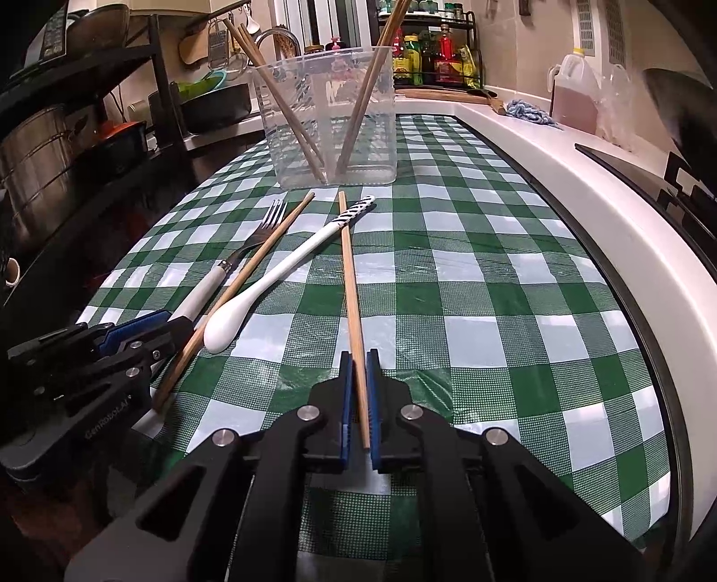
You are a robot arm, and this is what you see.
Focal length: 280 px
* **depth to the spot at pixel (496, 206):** 0.232 m
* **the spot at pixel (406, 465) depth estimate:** 0.066 m
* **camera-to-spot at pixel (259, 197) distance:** 0.290 m
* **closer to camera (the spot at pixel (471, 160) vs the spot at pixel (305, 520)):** the spot at pixel (305, 520)
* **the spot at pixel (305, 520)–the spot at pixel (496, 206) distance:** 0.276 m
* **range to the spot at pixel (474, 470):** 0.061 m
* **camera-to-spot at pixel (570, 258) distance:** 0.169 m
